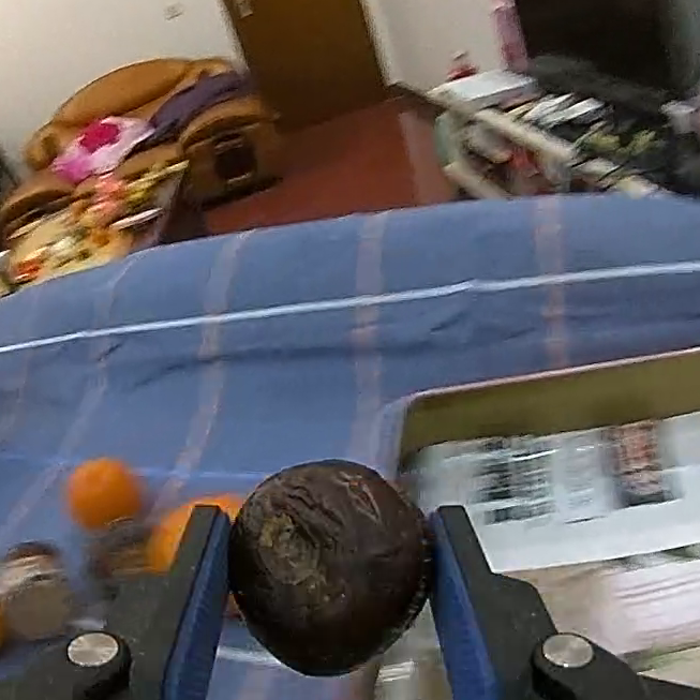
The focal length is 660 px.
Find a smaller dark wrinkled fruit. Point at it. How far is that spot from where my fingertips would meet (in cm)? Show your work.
Where the fingertips would meet: pixel (328, 535), depth ≈ 12.9 cm
Smaller dark wrinkled fruit: pixel (329, 556), depth ≈ 10.5 cm
Ahead = object depth - fingertip depth = 10.5 - 12.9 = -2.4 cm
Right of the fingertips ≈ 0.0 cm
Down from the fingertips ≈ -0.3 cm
Total distance = √(ahead² + right² + down²) = √((-2.4)² + 0.0² + (-0.3)²) = 2.4 cm
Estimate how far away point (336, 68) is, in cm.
411.7
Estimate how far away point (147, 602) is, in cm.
9.1
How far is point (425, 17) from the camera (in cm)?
315.2
